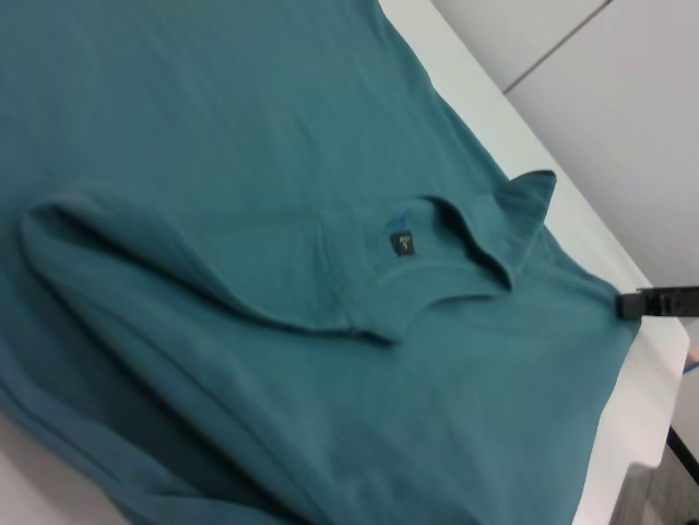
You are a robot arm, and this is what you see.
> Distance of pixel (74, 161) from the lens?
About 0.247 metres.
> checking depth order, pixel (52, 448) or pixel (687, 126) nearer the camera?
Pixel (52, 448).
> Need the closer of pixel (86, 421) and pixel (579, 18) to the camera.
Pixel (86, 421).
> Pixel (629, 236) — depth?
About 0.879 metres.
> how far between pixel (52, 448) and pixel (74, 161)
About 0.113 metres.
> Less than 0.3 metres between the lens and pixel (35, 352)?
Yes.
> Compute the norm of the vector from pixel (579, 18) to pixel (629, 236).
About 0.288 metres.
